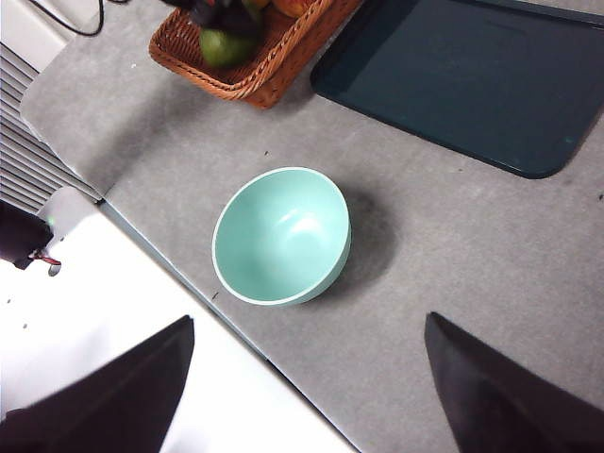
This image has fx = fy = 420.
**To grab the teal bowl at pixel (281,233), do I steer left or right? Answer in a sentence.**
To line up with the teal bowl, the gripper must shift left.

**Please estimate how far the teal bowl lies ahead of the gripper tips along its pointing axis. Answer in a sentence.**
The remaining forward travel before the fingers are even with the teal bowl is 26.5 centimeters.

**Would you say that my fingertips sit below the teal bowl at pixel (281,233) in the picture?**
Yes.

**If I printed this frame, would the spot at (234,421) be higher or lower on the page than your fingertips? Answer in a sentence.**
In the frame, the spot at (234,421) appears lower than the fingertips.

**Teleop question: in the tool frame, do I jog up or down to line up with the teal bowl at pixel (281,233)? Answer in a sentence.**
To aim directly at the teal bowl at pixel (281,233), the end effector must shift, in its own frame, down.

